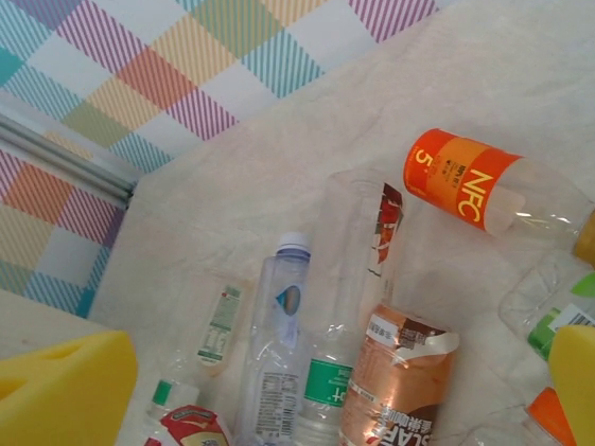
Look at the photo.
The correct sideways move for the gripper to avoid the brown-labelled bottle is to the left.
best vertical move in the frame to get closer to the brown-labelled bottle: down
